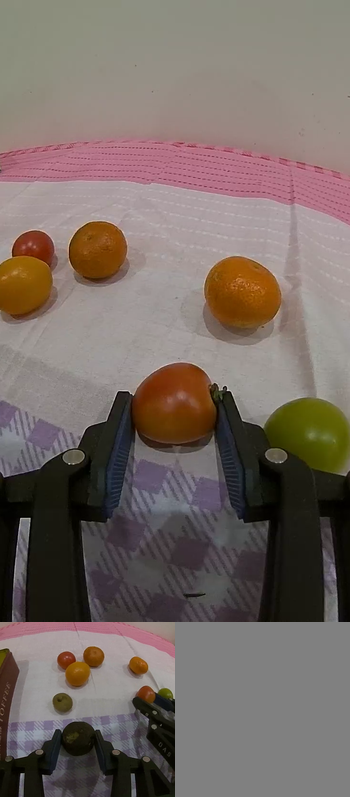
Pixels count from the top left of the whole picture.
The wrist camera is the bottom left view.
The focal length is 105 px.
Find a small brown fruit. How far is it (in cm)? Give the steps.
Position in the image: (62, 704)
Endpoints: (52, 702), (72, 702)
Span in the image = 72 - 52 = 20 px
Physical span ≈ 2.5 cm
Depth = focal length × physical span / span in the image = 105 × 2.5 / 20 = 13.1 cm
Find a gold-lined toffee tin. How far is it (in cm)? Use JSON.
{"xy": [0, 698], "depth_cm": 10.7}
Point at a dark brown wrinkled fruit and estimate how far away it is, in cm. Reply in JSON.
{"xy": [78, 738], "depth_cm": 10.4}
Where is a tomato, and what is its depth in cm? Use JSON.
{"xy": [66, 659], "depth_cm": 15.2}
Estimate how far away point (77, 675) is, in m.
0.137
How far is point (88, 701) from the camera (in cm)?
14.9
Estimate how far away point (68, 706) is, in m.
0.126
